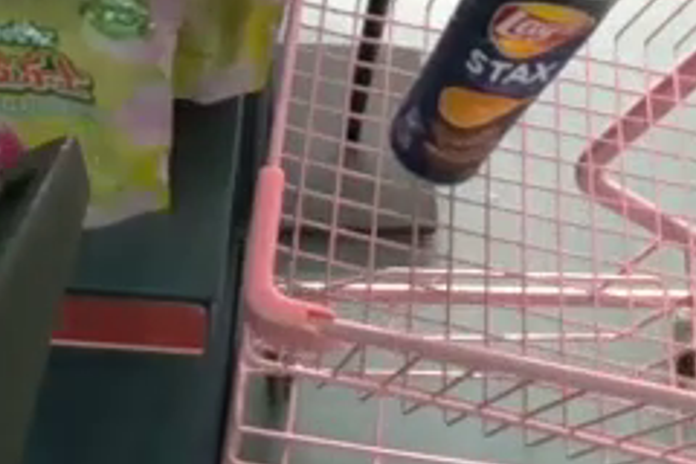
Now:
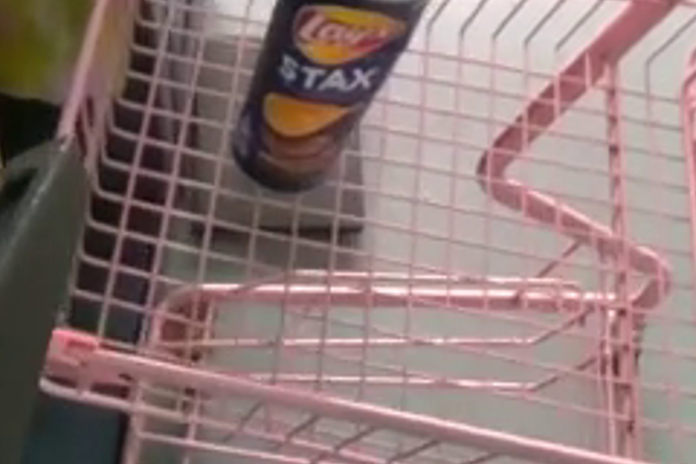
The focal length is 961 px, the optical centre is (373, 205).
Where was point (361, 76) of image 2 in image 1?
[541, 70]
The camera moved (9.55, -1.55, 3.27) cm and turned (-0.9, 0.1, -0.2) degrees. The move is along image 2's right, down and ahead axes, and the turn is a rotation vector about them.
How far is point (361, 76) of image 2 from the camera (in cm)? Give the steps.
In image 1: (541, 70)
Lens distortion: small
With the camera's turn undone = (541, 70) rotated by (0.9, -0.1, 0.2) degrees = (540, 55)
Disparity in x = 540 - 361 = 179 px
Pixels from centre = 540 - 373 = 167 px
Depth = (focal length · move right - pixels from centre · move ahead) / disparity = (961 · 9.55 - 167 · 3.27) / 179 = (9177.55 - 546.09) / 179 = 8631.46 / 179 = 48.2 cm
